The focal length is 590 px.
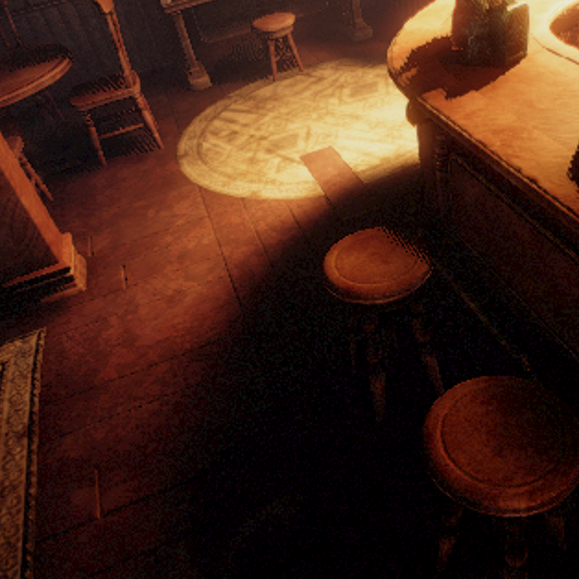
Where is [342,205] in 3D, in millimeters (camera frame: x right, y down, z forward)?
(341, -518, 3659)

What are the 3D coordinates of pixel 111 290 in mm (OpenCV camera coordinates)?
(-1022, 9, 3572)

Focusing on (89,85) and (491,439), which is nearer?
(491,439)

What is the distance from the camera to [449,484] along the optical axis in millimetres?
1374

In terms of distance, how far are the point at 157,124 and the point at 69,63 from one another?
0.98m

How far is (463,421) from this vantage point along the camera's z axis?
4.87 feet

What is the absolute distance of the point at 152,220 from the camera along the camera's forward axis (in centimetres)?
410

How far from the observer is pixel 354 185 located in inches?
150

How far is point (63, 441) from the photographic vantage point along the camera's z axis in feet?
9.00

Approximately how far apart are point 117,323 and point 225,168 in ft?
5.24

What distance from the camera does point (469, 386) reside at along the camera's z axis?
5.13 feet

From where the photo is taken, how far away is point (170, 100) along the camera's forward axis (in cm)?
578

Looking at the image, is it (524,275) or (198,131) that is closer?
(524,275)

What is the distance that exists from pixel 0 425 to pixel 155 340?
0.79m

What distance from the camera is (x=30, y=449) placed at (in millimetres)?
2729

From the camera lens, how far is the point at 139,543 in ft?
7.40

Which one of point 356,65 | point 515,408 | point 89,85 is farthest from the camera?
point 356,65

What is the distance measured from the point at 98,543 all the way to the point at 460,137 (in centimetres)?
202

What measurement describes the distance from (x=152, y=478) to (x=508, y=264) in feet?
5.49

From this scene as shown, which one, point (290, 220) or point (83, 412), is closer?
point (83, 412)

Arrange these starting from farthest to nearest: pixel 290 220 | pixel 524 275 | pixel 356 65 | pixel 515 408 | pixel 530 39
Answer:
1. pixel 356 65
2. pixel 290 220
3. pixel 530 39
4. pixel 524 275
5. pixel 515 408

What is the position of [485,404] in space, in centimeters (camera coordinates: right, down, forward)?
(52, 30, 151)

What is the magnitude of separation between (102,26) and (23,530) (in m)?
5.37
